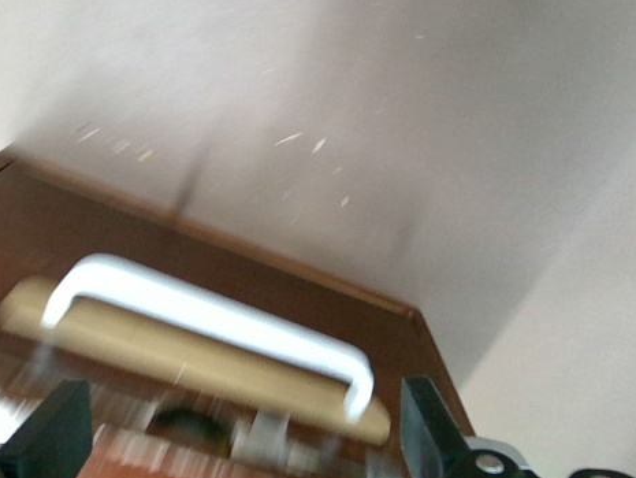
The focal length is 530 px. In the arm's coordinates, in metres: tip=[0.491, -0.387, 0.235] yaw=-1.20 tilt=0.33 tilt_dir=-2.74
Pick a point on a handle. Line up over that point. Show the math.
Handle: at (103, 277)
Where the gripper would land: (263, 148)
Error right in the picture: about -0.071 m
Error up in the picture: about -0.006 m
Picture right, in the arm's axes = (cos(yaw), sin(yaw)) = (cos(-1.20), sin(-1.20)) = (0.362, -0.932)
Picture up, in the arm's axes = (-sin(yaw), cos(yaw)) = (0.932, 0.362)
Move = error right * picture right + error up * picture up = -0.071 * (0.362, -0.932) + (-0.006) * (0.932, 0.362) = (-0.031, 0.064) m
New position = tip + move = (0.491, -0.387) + (-0.031, 0.064) = (0.460, -0.323) m
Length of the move = sqrt((-0.031)^2 + 0.064^2) = 0.071 m
Already lined up (within 0.02 m)? 0.071 >= 0.02, so no
